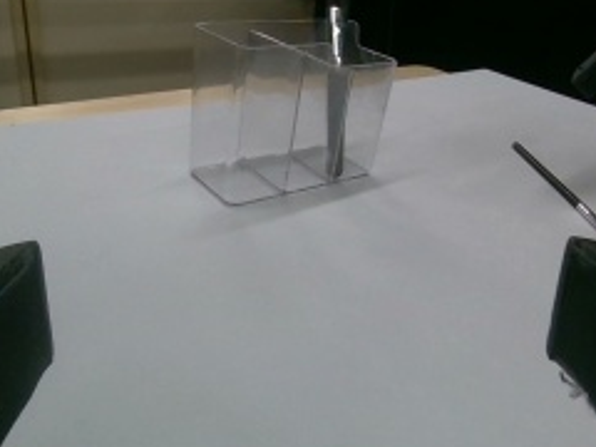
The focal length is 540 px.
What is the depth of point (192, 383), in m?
0.217
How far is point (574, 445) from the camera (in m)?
0.208
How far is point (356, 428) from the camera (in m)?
0.206
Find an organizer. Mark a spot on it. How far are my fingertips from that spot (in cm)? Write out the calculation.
Where the fingertips would meet: pixel (292, 262), depth: about 11.4 cm
Organizer: pixel (291, 90), depth: about 31.6 cm
Forward = object depth - fingertip depth = 31.6 - 11.4 = 20.2 cm
Right of the fingertips: about 1.7 cm
Down from the fingertips: about -8.7 cm
Total distance = sqrt(forward^2 + right^2 + down^2) = sqrt(20.2^2 + 1.7^2 + (-8.7)^2) = 22.1 cm
